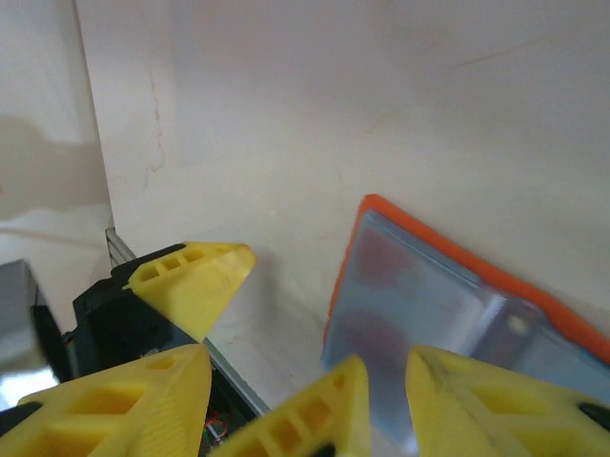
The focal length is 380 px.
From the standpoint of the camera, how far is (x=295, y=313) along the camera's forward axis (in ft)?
0.741

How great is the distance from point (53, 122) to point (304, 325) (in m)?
0.461

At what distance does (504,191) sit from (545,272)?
0.028m

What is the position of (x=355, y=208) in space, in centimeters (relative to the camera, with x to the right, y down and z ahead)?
(2.4, -0.9, 16.8)

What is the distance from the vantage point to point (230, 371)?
32.6 cm

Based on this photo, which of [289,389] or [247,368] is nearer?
[289,389]

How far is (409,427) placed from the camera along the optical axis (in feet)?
0.533

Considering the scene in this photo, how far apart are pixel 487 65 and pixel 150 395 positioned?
0.124 metres

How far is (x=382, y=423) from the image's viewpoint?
0.574ft

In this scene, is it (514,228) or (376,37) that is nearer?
(514,228)

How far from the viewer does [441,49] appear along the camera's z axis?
4.78 inches

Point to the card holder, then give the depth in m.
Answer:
(419, 286), 0.143 m

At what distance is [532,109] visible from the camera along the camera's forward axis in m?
0.106

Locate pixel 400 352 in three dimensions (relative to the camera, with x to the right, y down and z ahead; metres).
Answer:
(0.041, 0.052, 0.156)

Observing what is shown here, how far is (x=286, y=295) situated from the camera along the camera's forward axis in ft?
0.752

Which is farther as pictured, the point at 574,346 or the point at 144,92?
the point at 144,92

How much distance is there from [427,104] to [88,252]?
58.7cm

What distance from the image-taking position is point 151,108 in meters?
0.320
